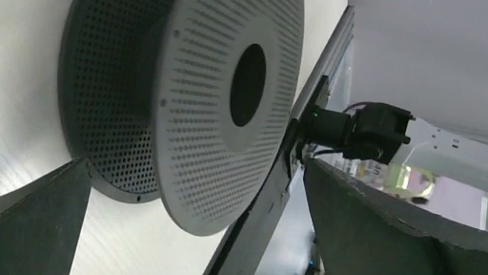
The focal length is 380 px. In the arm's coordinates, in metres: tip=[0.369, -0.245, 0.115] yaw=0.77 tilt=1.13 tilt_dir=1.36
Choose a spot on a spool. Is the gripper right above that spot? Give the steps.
Spool: at (189, 70)
Spot straight below the gripper: (45, 126)
Gap right in the image ≈ 0.036 m
Gap up in the image ≈ 0.030 m
Image right, in the arm's axes = (cos(yaw), sin(yaw)) = (cos(0.77), sin(0.77)) = (0.718, 0.696)
Image up, in the arm's axes = (-sin(yaw), cos(yaw)) = (-0.696, 0.718)
Move = gap right · image right + gap up · image up = 0.036 · (0.718, 0.696) + 0.030 · (-0.696, 0.718) = (0.005, 0.047) m
Target = tip + move = (0.369, -0.245) + (0.005, 0.047) = (0.374, -0.198) m
Distance to move = √(0.005² + 0.047²) = 0.047 m
Lined up (within 0.02 m)? 0.047 ≥ 0.02, so no
